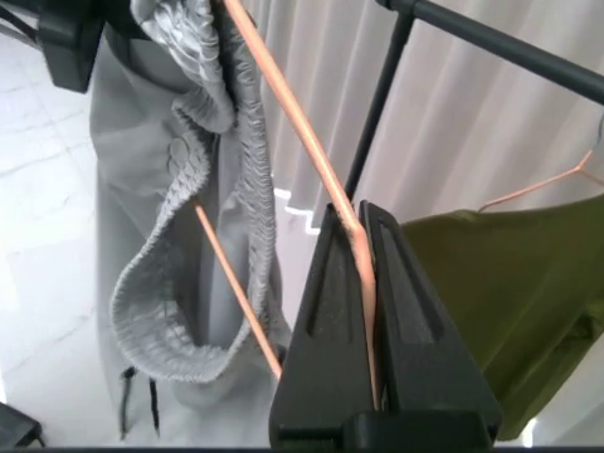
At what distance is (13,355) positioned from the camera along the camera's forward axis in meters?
1.195

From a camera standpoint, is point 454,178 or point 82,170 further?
point 82,170

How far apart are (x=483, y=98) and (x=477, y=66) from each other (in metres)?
0.096

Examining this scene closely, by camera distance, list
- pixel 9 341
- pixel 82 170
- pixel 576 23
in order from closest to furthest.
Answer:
pixel 576 23, pixel 9 341, pixel 82 170

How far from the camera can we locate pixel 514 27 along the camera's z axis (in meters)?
1.021

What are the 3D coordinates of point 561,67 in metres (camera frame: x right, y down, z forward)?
(0.300, -0.184, 0.448)

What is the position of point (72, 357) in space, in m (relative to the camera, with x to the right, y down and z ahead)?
(-0.684, 0.392, 1.233)

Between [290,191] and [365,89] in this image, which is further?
[290,191]

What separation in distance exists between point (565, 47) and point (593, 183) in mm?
343

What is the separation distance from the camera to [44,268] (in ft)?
4.806

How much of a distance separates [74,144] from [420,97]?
1.740 metres

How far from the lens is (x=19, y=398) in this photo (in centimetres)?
110.8

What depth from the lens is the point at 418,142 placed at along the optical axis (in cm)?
137.8

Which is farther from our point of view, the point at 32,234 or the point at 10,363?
the point at 32,234

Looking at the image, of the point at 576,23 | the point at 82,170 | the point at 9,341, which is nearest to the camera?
the point at 576,23

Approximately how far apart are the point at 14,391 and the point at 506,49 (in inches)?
54.36

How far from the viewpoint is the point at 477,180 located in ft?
4.117

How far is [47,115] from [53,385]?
5.530ft

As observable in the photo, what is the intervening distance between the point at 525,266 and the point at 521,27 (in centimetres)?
81.0

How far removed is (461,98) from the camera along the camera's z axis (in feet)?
4.014

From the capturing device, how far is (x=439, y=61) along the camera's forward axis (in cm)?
125.4

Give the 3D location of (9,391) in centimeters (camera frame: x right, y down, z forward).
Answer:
(-78.6, 44.6, 111.7)

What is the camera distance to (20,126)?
6.986 feet
